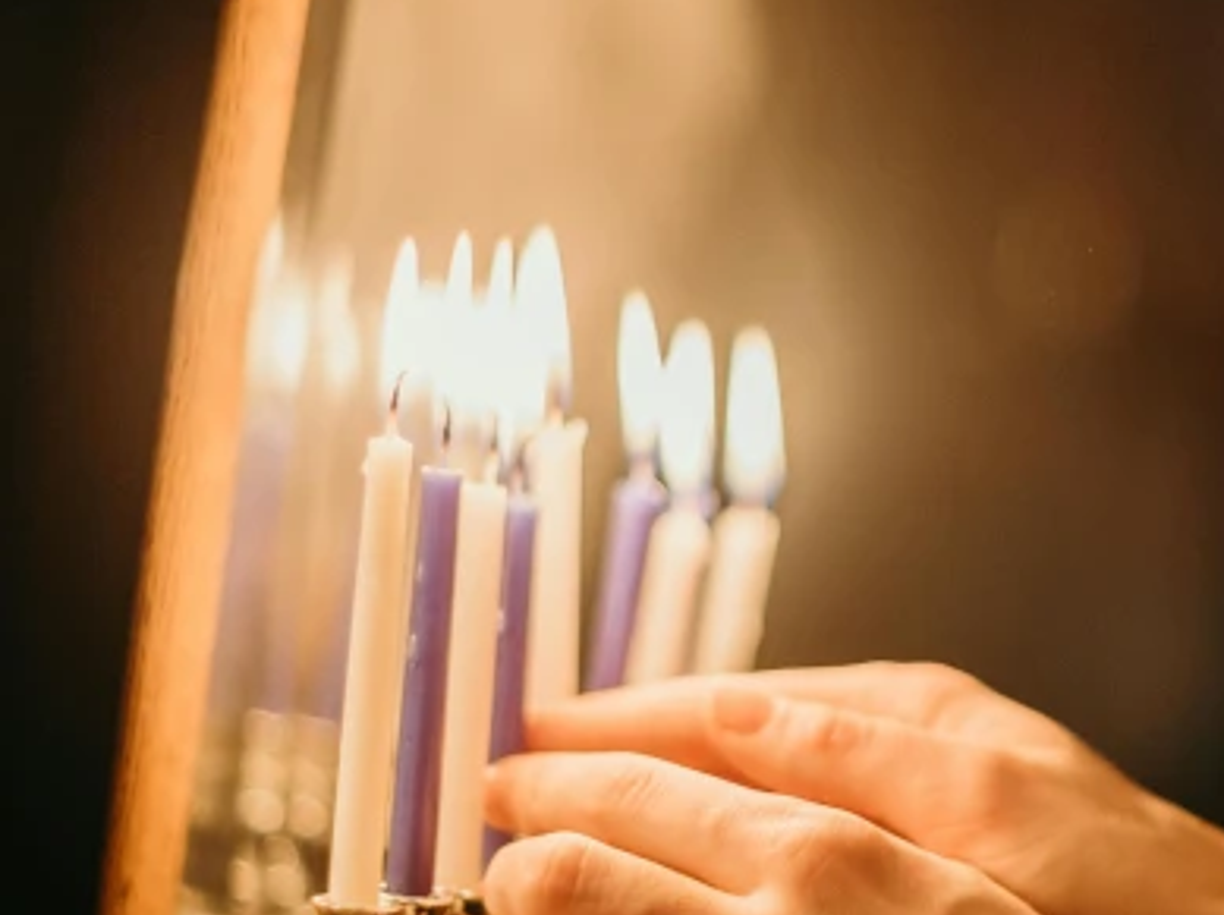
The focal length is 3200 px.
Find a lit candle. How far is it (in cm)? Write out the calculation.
Pixel: (372, 630)
Edge pixels: (353, 907), (404, 246)
Size in the image = sqrt((404 - 353)^2 + (907 - 246)^2) = 663 px
Physical size ≈ 13.2 cm
Depth = focal length * physical size / size in the image = 3200 * 13.2 / 663 = 63.7 cm
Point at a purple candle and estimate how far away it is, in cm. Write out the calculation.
Pixel: (423, 687)
Edge pixels: (407, 891), (442, 466)
Size in the image = sqrt((442 - 407)^2 + (891 - 466)^2) = 426 px
Physical size ≈ 8.8 cm
Depth = focal length * physical size / size in the image = 3200 * 8.8 / 426 = 66.1 cm
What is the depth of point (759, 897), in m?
0.621
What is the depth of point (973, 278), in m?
0.909
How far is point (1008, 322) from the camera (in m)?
0.916
